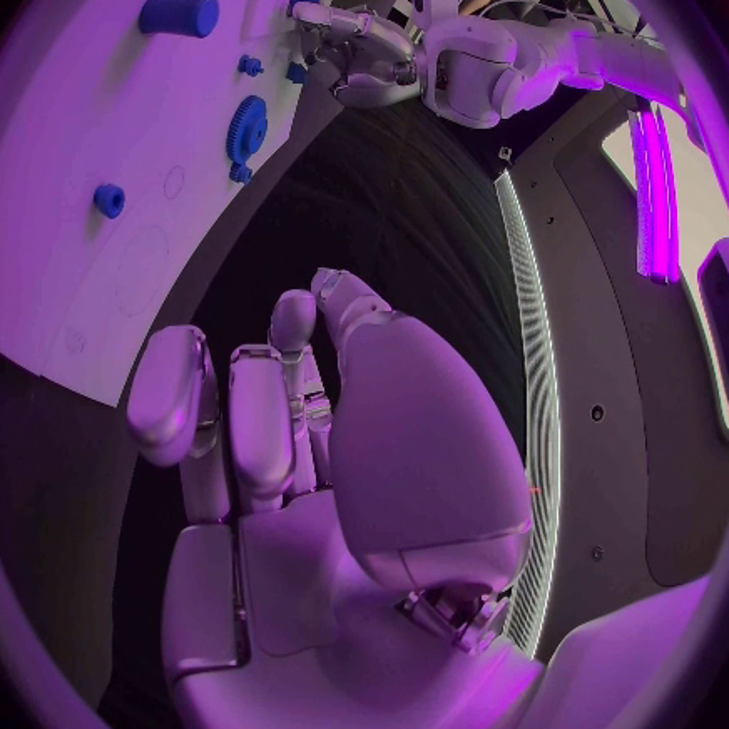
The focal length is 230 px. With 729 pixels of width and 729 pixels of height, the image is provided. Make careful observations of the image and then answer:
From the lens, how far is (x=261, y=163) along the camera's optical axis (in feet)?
0.831

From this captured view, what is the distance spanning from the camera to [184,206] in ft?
0.463

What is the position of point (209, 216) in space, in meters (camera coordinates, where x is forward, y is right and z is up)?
(0.193, -0.172, 0.133)

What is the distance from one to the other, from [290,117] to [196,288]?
0.252m

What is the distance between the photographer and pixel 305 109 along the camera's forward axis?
299 mm

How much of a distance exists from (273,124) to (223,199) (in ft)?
0.368

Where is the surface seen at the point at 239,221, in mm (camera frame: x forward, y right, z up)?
(309, -206, 191)

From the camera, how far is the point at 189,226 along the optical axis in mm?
164

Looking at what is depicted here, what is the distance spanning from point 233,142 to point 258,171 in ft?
0.495

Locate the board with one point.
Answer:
(59, 206)

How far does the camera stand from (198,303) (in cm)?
28.3

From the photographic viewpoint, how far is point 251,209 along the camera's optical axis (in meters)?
0.329

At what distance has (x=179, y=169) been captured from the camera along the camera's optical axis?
111mm

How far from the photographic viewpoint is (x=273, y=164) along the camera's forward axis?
0.319m
